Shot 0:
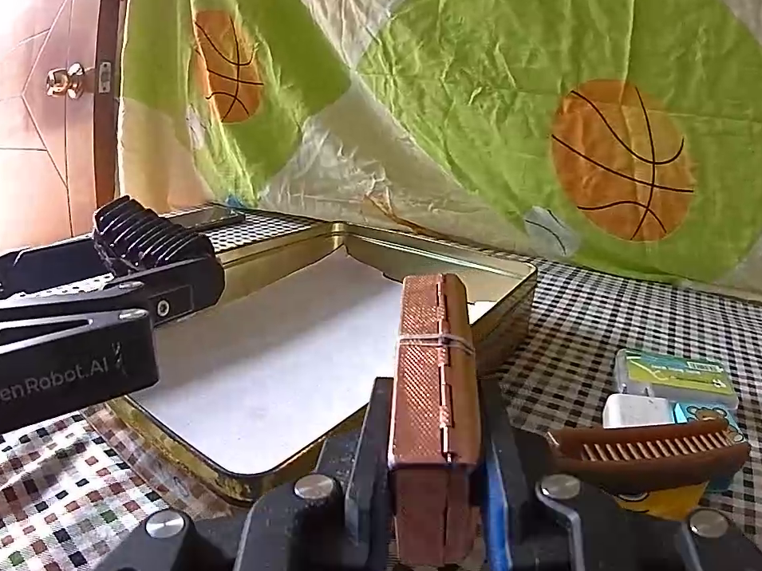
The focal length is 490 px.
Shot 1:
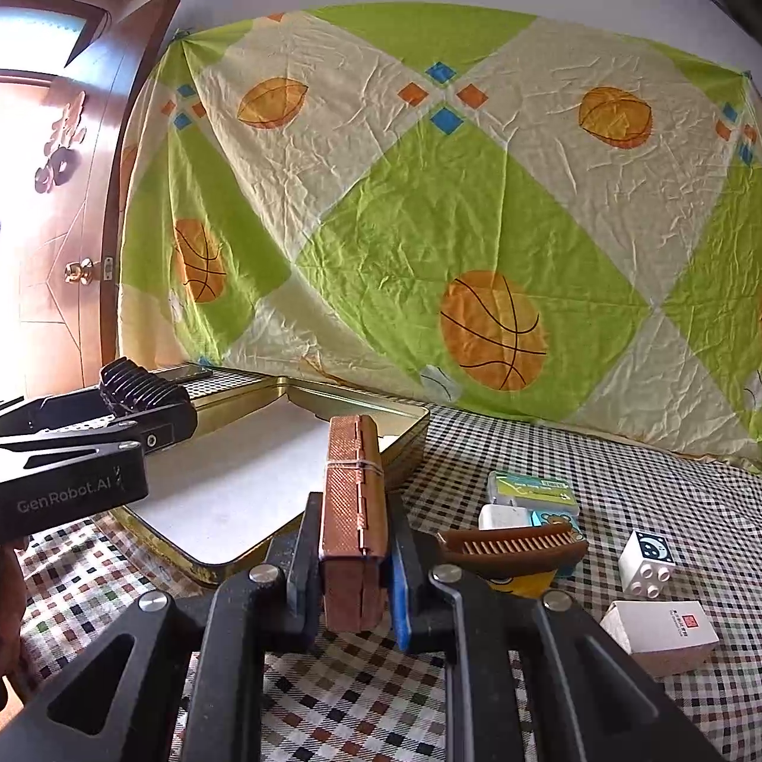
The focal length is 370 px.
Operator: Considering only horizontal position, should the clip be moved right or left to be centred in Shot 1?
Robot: right
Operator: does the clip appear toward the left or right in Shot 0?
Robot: left
